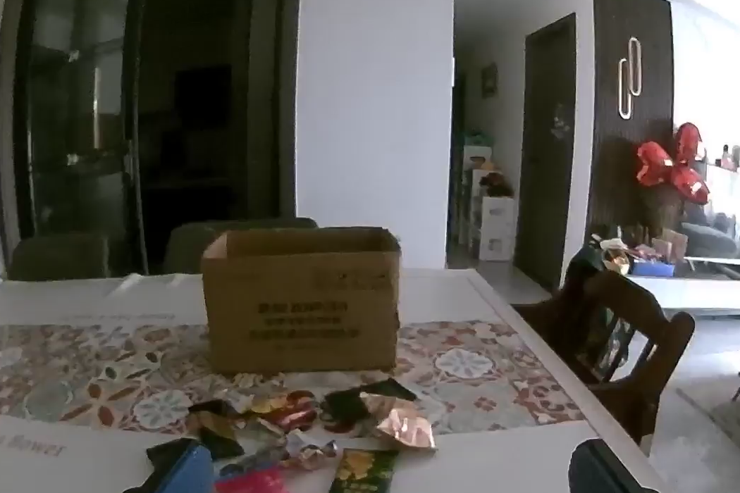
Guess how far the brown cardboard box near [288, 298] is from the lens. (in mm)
About 482 mm.

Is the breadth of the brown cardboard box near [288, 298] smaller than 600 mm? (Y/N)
Y.

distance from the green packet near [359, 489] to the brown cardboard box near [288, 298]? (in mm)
About 238 mm.

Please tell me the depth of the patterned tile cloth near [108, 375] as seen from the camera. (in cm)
About 48.7 cm.

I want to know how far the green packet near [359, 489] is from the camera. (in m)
About 0.327 m.

